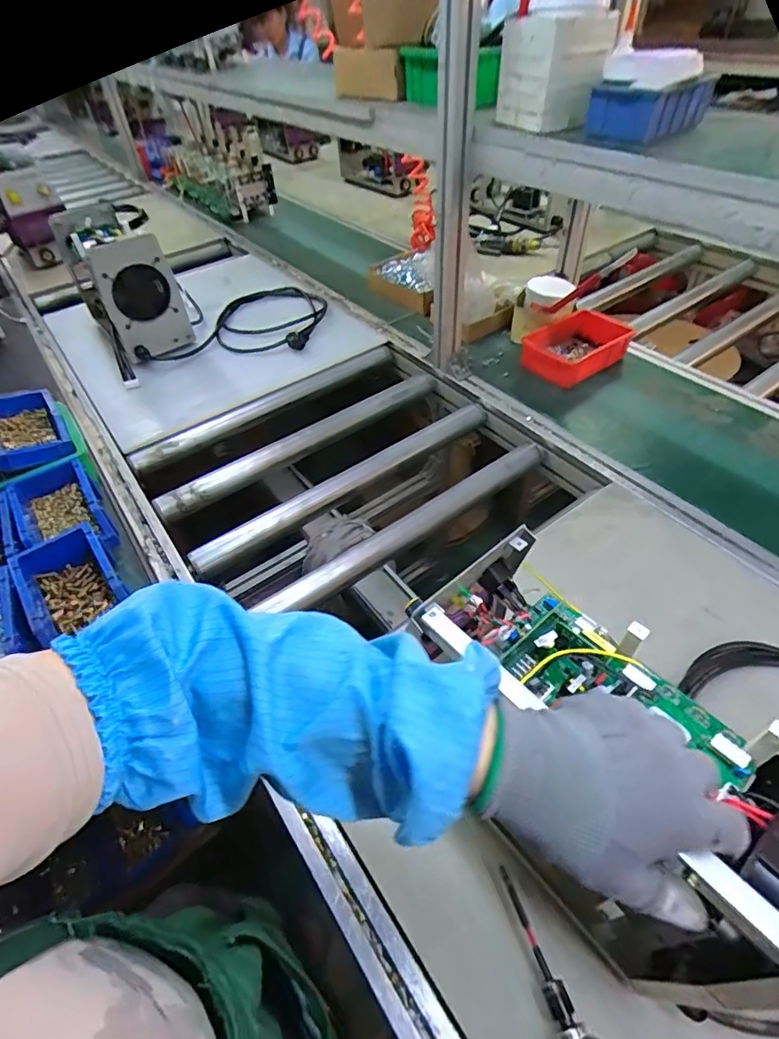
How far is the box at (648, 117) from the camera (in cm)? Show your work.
Opposite edges: (585, 117), (706, 110)
Actual size ≈ 15.1 cm
Apparent size = √((706 - 585)² + (117 - 110)²) = 121 px
Focal length ≈ 510 px
Distance from the camera = focal length × actual size / apparent size = 510 × 15.1 / 121 = 63.6 cm
